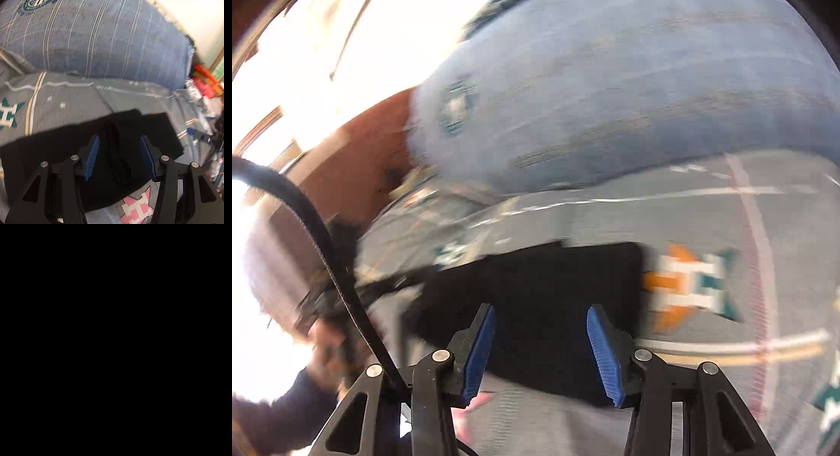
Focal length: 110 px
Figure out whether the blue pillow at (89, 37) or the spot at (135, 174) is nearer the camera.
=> The spot at (135, 174).
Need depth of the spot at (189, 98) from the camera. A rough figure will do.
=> 62 centimetres.
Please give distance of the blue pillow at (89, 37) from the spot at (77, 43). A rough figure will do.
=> 5 centimetres.
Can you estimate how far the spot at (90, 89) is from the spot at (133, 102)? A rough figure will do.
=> 14 centimetres.
